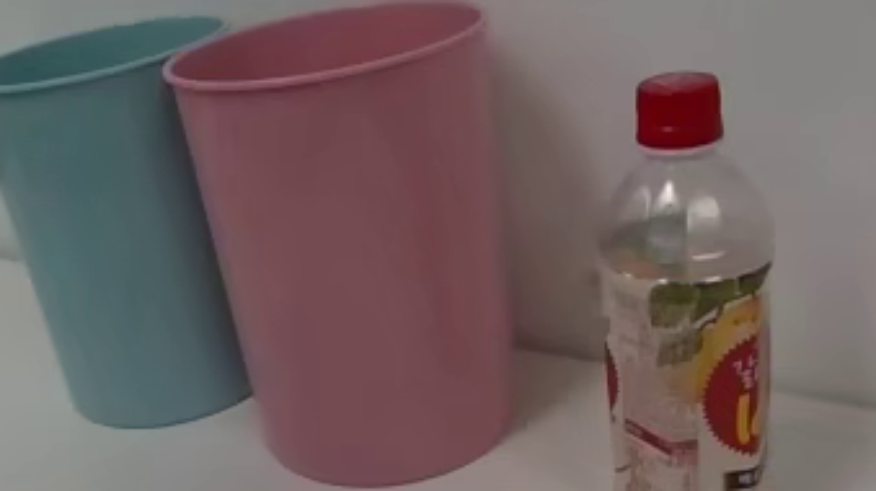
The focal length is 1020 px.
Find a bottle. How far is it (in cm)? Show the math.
Pixel: (688, 344)
Edges: (605, 321), (768, 321)
Size in the image = 768 - 605 = 163 px
True size: about 6.2 cm
Depth = focal length * true size / size in the image = 1020 * 6.2 / 163 = 38.8 cm
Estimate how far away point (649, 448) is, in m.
0.424
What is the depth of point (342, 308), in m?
0.492
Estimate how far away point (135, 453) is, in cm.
60.2
